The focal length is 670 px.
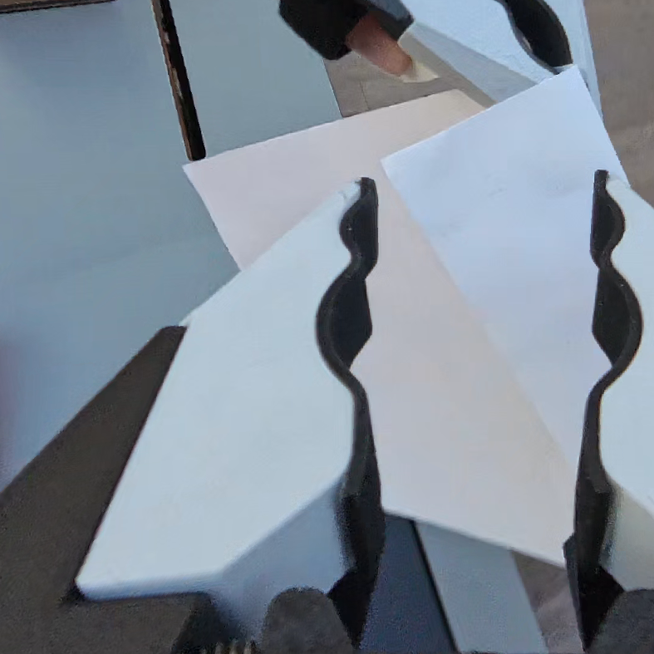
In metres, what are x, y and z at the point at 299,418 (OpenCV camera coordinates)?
(-0.002, 0.010, 0.084)

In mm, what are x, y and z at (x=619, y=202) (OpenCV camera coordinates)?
(52, -22, 109)

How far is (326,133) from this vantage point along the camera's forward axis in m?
0.299

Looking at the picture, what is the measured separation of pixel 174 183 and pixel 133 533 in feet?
2.447

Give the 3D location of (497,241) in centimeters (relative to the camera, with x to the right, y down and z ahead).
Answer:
(4.8, -2.4, 18.0)

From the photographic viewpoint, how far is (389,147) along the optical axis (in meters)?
0.307

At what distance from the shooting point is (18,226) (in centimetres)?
78.8

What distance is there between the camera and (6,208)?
0.798 m

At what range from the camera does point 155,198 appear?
2.564 ft

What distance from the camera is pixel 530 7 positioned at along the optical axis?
0.549ft

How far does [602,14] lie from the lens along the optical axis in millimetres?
1678

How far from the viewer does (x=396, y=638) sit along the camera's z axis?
0.531 metres

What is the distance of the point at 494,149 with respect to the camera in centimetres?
17.1
